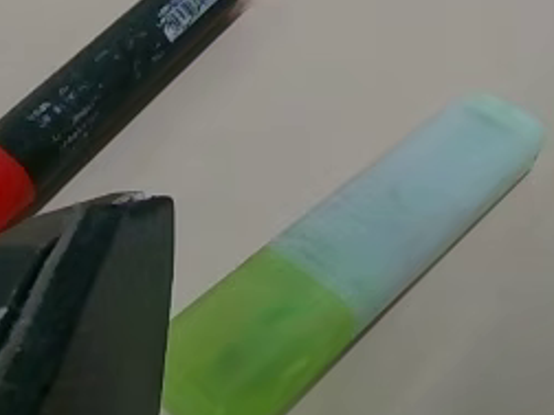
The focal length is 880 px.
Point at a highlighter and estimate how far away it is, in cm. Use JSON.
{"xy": [352, 271], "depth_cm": 17.0}
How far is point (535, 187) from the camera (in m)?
0.199
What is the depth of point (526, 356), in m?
0.164
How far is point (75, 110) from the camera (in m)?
0.191
